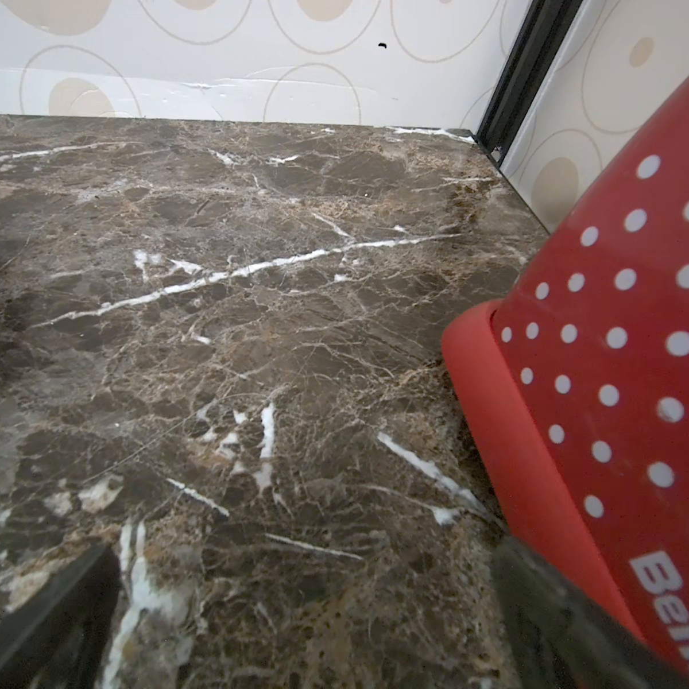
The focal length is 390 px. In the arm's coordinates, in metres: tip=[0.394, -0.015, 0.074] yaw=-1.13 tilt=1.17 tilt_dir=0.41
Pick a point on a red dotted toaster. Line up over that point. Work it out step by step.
Red dotted toaster: at (681, 357)
Spot straight below the gripper: (292, 607)
Offset right in the picture ≈ 0.098 m
Offset up in the picture ≈ 0.042 m
Picture right, in the arm's axes = (cos(yaw), sin(yaw)) = (cos(-1.13), sin(-1.13)) = (0.427, -0.904)
Picture up, in the arm's axes = (-sin(yaw), cos(yaw)) = (0.904, 0.427)
Move = offset right × picture right + offset up × picture up = 0.098 × (0.427, -0.904) + 0.042 × (0.904, 0.427) = (0.080, -0.071) m
Goal = tip + move = (0.394, -0.015) + (0.080, -0.071) = (0.474, -0.086) m
Length of the move = √(0.080² + (-0.071)²) = 0.107 m
Lined up before the move (within 0.02 m)? 0.107 ≥ 0.02, so no
